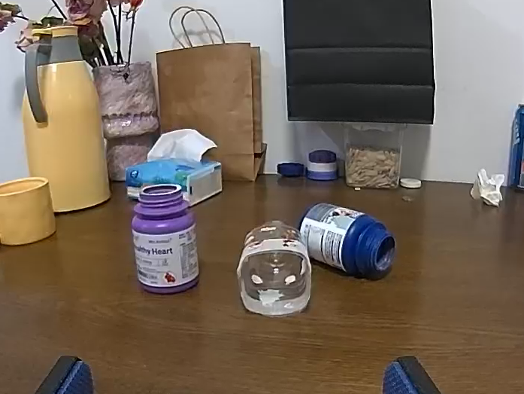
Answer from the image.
If the arm must approach the blue-capped jar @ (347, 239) from the side without crossing over the purple bottle @ (163, 223) in the image, should it come from the right or left? Answer: right
If I want to set a napkin beside the purple bottle @ (163, 223) on the side away from the blue-capped jar, which side of the purple bottle @ (163, 223) is that in the image, right or left? Answer: left
If I flick the yellow mug sideways toward whichever left-or-right border of the image is farthest, does it go right or left? Answer: right
